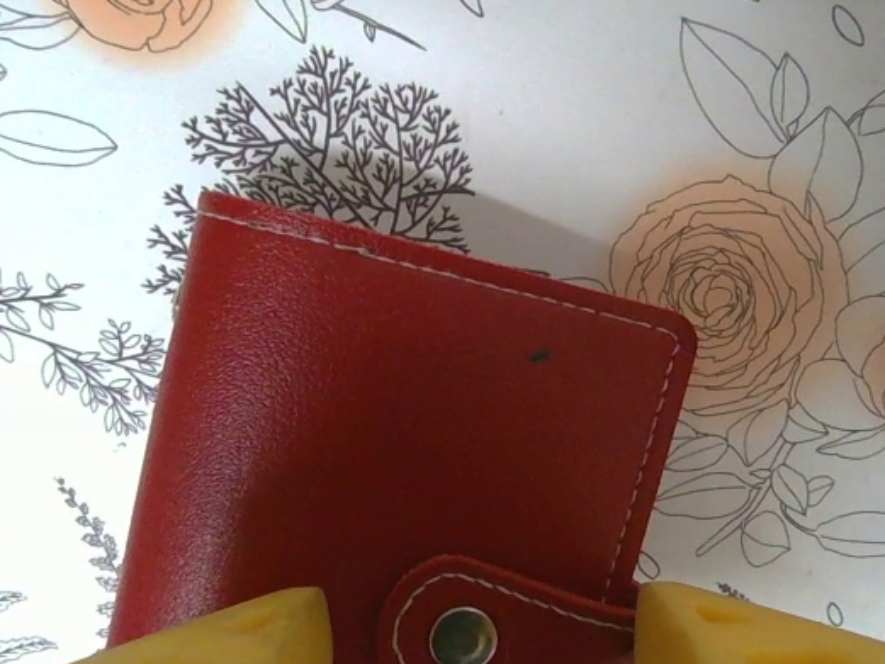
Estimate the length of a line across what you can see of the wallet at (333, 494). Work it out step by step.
Physical size ≈ 7.3 cm
Endpoints: (146, 453), (636, 560)
Size in pixels = sqrt((636 - 146)^2 + (560 - 453)^2) = 502 px
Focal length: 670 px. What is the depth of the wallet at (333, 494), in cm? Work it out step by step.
Distance = focal length * physical size / size in pixels = 670 * 7.3 / 502 = 9.7 cm
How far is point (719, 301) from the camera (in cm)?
10.9
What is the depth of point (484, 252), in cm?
10.7
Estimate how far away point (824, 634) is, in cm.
7.3
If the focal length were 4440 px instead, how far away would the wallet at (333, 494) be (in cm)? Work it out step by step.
Distance = focal length * physical size / size in pixels = 4440 * 7.3 / 502 = 64.6 cm
